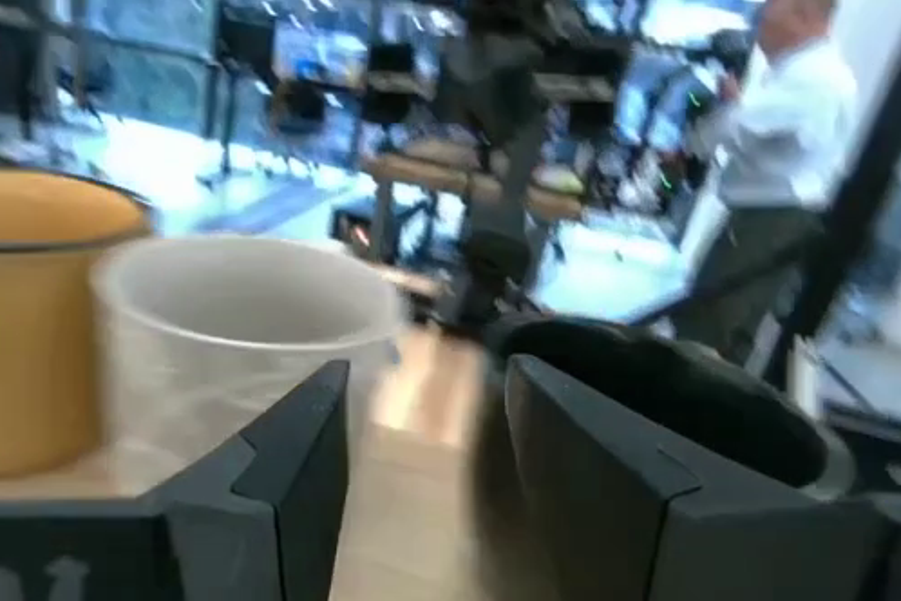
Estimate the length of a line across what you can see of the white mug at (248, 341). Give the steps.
True size ≈ 9.7 cm
Edges: (103, 356), (402, 326)
Apparent size = sqrt((402 - 103)^2 + (356 - 326)^2) = 301 px
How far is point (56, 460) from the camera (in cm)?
23.6
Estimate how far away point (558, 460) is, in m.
0.083
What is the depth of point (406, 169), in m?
2.206
